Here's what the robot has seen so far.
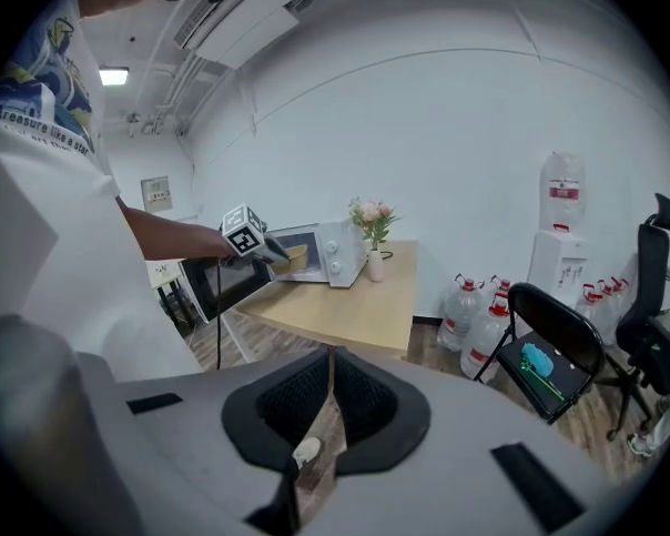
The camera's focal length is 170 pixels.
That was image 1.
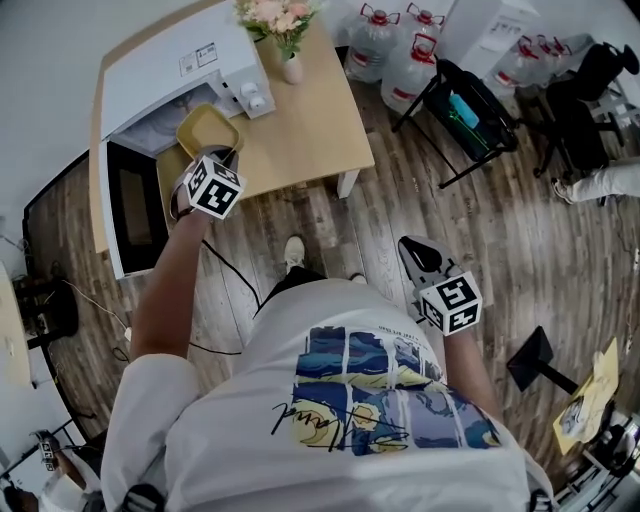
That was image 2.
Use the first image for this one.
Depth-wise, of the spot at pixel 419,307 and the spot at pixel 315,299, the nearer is the spot at pixel 315,299.
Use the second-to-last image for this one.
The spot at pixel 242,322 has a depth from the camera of 181 cm.
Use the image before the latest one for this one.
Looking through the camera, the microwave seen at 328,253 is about 58 cm away.
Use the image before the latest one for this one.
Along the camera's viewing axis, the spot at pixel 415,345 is 114 cm out.
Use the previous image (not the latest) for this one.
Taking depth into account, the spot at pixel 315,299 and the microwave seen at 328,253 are 17 cm apart.
